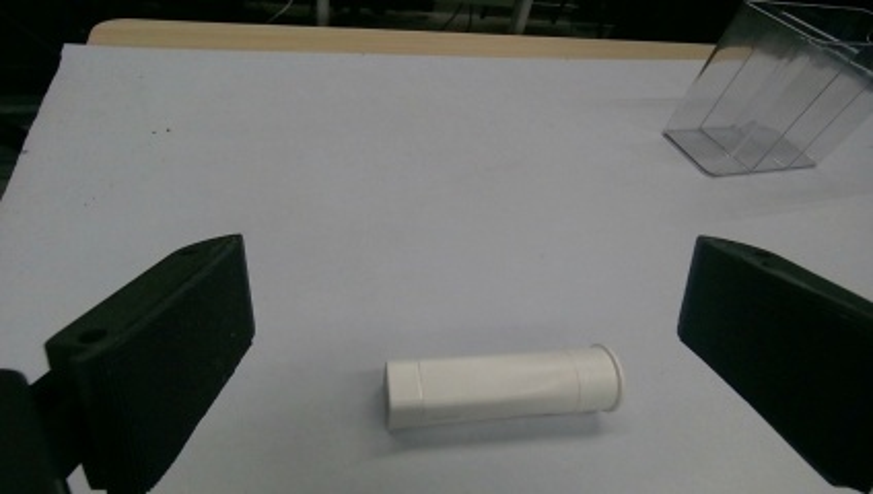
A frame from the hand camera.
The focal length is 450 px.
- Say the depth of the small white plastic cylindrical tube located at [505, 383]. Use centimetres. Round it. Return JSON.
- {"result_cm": 16}
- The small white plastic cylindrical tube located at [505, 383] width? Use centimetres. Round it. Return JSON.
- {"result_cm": 2}
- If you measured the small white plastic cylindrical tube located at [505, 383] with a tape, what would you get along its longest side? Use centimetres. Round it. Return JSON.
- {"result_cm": 9}
